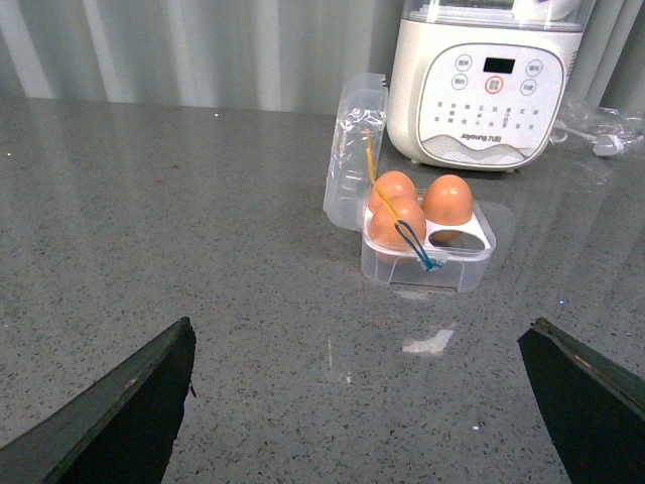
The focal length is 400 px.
**The white kitchen appliance sideways from the fingers: how far? Roughly is fine.**
right by 0.16 meters

**If we only count the gripper's forward direction, how far is the white kitchen appliance from the fingertips? Roughly is fine.**
0.39 meters

**Give the depth of the brown egg near (x=446, y=204) relative to the camera. Roughly is fine.**
0.33 meters

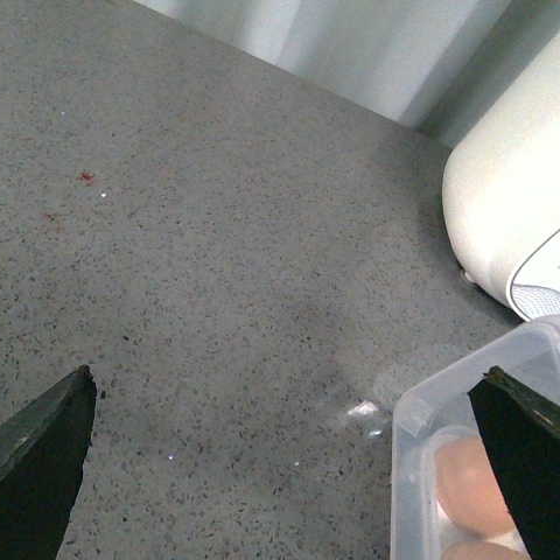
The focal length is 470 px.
**The white kitchen appliance sideways from the fingers: how far? Roughly is fine.**
right by 0.18 meters

**If we only count the gripper's forward direction, how far is the white kitchen appliance from the fingertips? Roughly is fine.**
0.22 meters

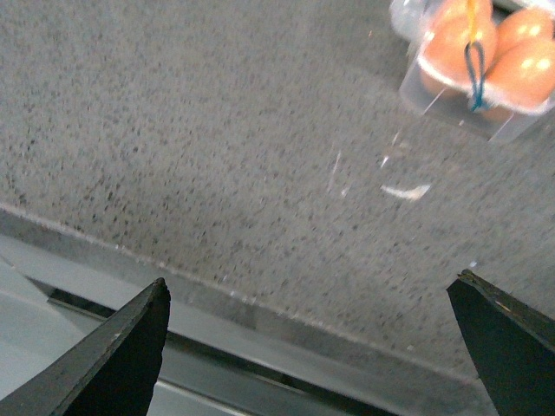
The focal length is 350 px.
**The brown egg near (x=444, y=51) sideways from the fingers: how far? Roughly is fine.**
right by 0.10 meters

**If we only count the gripper's forward direction, how far is the brown egg near (x=444, y=51) from the fingertips? Roughly is fine.**
0.17 meters

